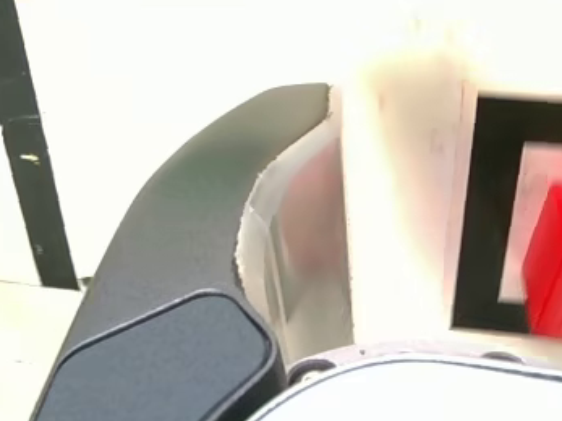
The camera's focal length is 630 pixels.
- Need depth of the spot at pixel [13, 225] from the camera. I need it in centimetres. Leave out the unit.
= 29.5
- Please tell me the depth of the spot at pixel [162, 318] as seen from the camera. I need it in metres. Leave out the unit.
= 0.075
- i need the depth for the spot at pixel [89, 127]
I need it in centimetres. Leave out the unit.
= 25.8
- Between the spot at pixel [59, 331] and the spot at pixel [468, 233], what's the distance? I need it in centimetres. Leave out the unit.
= 20.4
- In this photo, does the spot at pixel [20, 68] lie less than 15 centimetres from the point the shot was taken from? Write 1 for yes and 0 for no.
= 0
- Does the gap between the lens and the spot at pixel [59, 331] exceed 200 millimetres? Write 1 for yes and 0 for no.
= 1
